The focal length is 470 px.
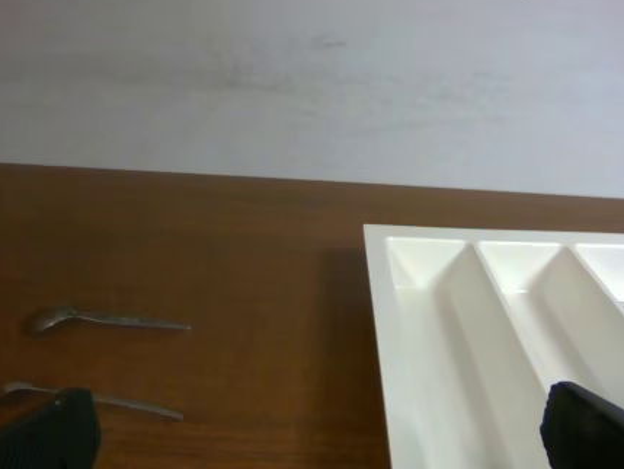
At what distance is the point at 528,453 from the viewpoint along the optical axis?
267mm

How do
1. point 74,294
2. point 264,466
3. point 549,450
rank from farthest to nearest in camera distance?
point 74,294
point 264,466
point 549,450

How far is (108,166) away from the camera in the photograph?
2.134 ft

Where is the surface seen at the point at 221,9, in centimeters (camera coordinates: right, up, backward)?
(-10.3, 25.7, -54.6)

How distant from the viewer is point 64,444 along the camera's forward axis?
0.276 ft

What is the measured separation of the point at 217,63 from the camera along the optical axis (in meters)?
0.575

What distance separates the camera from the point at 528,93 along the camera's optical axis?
0.559 m

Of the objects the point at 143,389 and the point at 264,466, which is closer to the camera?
the point at 264,466

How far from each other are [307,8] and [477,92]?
0.731 feet

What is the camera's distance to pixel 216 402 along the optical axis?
0.305m

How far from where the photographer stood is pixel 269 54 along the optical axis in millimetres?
564

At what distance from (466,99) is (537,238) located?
243mm

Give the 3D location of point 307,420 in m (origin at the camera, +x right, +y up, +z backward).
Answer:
(-0.003, -0.116, -0.294)

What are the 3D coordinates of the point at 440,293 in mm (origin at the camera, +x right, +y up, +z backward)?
(110, -51, -402)

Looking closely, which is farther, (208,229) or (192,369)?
(208,229)

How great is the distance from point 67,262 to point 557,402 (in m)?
0.453

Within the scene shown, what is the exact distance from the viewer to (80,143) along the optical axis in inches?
25.10

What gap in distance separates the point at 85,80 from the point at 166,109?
0.345ft

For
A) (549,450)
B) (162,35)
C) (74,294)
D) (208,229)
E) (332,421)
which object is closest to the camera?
(549,450)

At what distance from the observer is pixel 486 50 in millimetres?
541

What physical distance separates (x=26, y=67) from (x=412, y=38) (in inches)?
18.64

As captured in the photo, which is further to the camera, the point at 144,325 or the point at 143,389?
the point at 144,325

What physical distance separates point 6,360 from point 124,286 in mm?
105
